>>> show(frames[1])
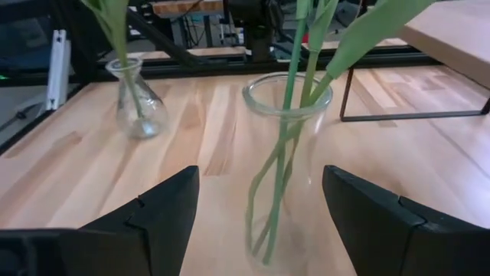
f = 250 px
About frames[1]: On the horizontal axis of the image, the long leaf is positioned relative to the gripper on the right.
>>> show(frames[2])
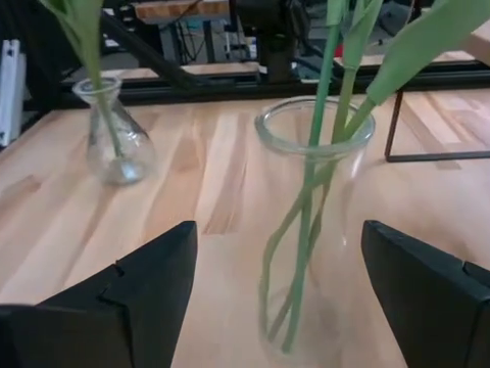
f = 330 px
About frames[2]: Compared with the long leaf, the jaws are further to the left in the image.
